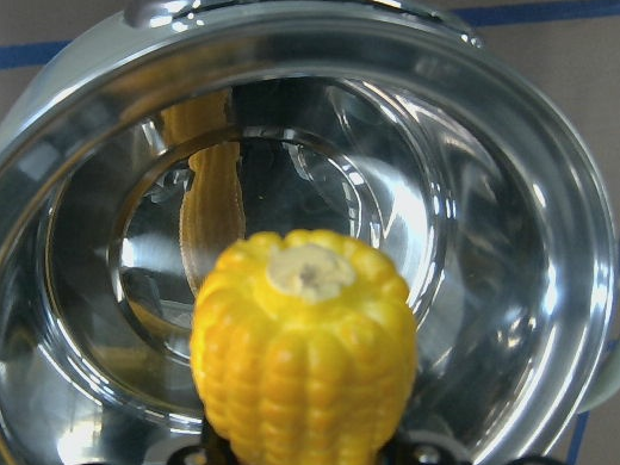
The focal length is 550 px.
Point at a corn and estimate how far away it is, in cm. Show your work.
Pixel: (303, 334)
Edges: (191, 363), (415, 363)
Apparent span = 415 - 191 = 224 px
Actual span: about 4.5 cm
Distance from the camera = focal length * actual span / apparent span = 550 * 4.5 / 224 = 11.0 cm
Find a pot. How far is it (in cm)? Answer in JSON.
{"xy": [513, 270], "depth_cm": 22.5}
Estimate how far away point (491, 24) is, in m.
0.294
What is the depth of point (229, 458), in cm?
11.9
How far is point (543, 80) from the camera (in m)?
0.312
